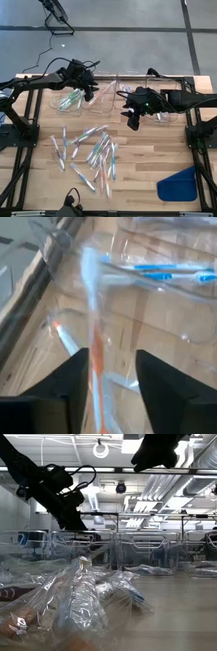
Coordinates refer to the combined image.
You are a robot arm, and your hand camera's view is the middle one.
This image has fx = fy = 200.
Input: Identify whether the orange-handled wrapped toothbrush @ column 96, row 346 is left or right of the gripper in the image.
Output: Left
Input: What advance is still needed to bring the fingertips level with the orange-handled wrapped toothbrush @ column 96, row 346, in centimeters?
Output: 11.5 centimeters
